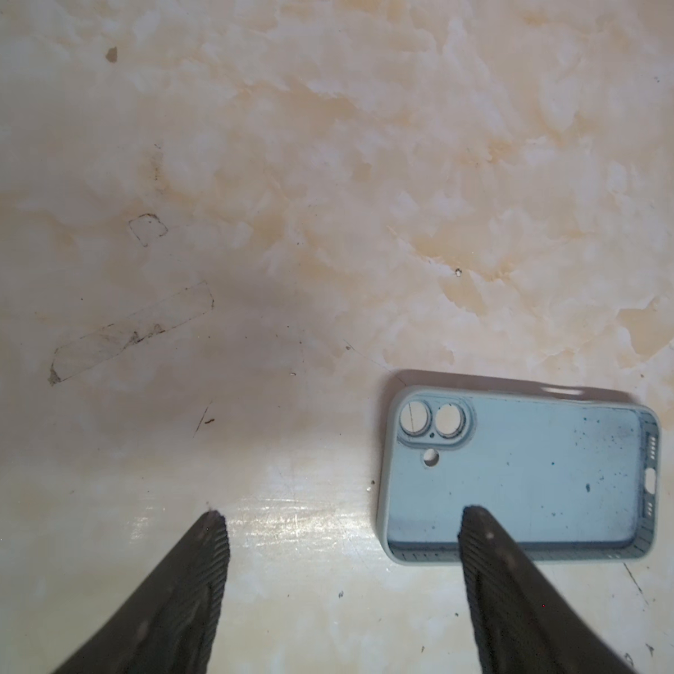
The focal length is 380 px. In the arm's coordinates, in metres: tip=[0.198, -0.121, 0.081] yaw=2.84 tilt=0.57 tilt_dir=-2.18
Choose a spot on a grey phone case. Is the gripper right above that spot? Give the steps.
Grey phone case: pixel (554, 461)
Spot straight below the gripper: (305, 456)
Offset right in the image: about 0.128 m
Offset up in the image: about -0.010 m
Image right, in the arm's axes = (cos(yaw), sin(yaw)) = (cos(2.84), sin(2.84)) = (-0.955, 0.297)
Image up, in the arm's axes = (-sin(yaw), cos(yaw)) = (-0.297, -0.955)
Move = offset right * image right + offset up * image up = 0.128 * (-0.955, 0.297) + (-0.010) * (-0.297, -0.955) = (-0.119, 0.048) m
New position = tip + move = (0.198, -0.121) + (-0.119, 0.048) = (0.079, -0.073) m
Distance to move = sqrt((-0.119)^2 + 0.048^2) = 0.128 m
Lined up (within 0.02 m)? 0.128 >= 0.02, so no
